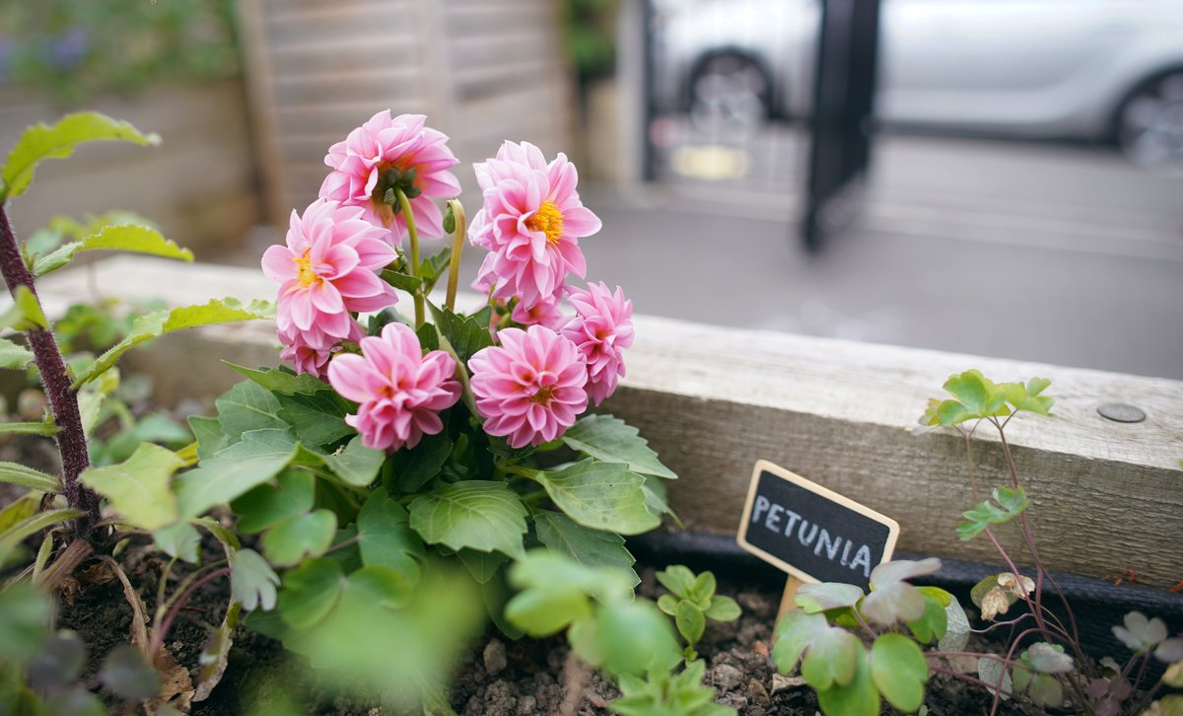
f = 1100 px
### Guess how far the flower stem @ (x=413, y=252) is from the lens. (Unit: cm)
46.5cm

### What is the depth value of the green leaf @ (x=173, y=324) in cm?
45.7cm

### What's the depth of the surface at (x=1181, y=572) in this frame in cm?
48.3cm

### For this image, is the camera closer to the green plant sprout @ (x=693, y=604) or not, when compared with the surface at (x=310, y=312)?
No

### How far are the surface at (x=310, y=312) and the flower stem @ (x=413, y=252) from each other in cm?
6.1cm

